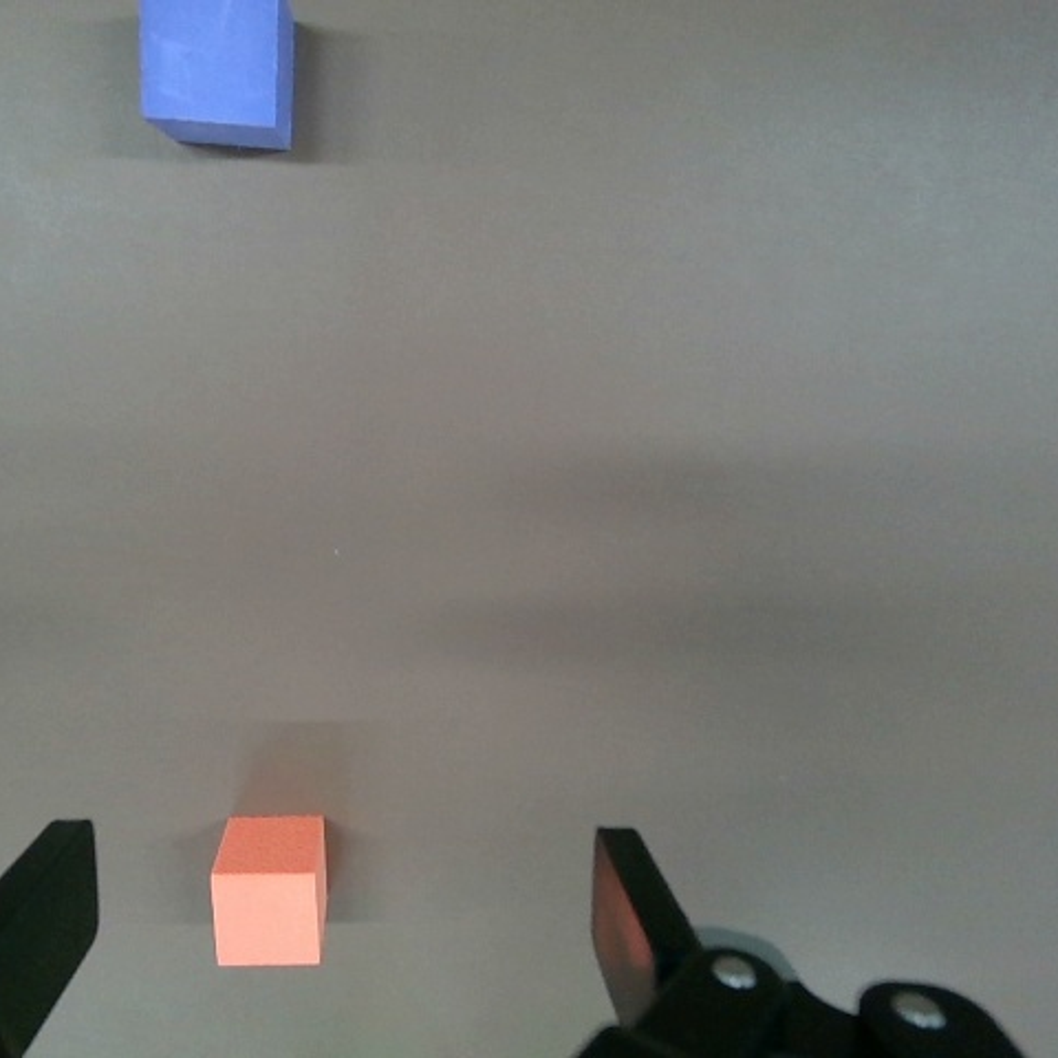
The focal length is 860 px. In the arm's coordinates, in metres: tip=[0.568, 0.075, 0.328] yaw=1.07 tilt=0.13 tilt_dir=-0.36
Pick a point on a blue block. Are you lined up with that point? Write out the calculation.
Blue block: at (214, 56)
Spot straight below the gripper: (372, 495)
Offset right in the picture ≈ -0.062 m
Offset up in the picture ≈ 0.211 m
Picture right, in the arm's axes = (cos(yaw), sin(yaw)) = (cos(1.07), sin(1.07)) = (0.480, 0.877)
Picture up, in the arm's axes = (-sin(yaw), cos(yaw)) = (-0.877, 0.480)
Move = offset right × picture right + offset up × picture up = -0.062 × (0.480, 0.877) + 0.211 × (-0.877, 0.480) = (-0.215, 0.047) m
Target = tip + move = (0.568, 0.075) + (-0.215, 0.047) = (0.353, 0.122) m
Distance to move = √((-0.215)² + 0.047²) = 0.220 m
Lined up (within 0.02 m)? 0.220 ≥ 0.02, so no
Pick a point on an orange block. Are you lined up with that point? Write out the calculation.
Orange block: at (267, 871)
Spot straight below the gripper: (372, 495)
Offset right in the picture ≈ -0.066 m
Offset up in the picture ≈ -0.211 m
Picture right, in the arm's axes = (cos(yaw), sin(yaw)) = (cos(1.07), sin(1.07)) = (0.480, 0.877)
Picture up, in the arm's axes = (-sin(yaw), cos(yaw)) = (-0.877, 0.480)
Move = offset right × picture right + offset up × picture up = -0.066 × (0.480, 0.877) + (-0.211) × (-0.877, 0.480) = (0.153, -0.159) m
Target = tip + move = (0.568, 0.075) + (0.153, -0.159) = (0.721, -0.084) m
Distance to move = √(0.153² + (-0.159)²) = 0.221 m
Lined up (within 0.02 m)? 0.221 ≥ 0.02, so no
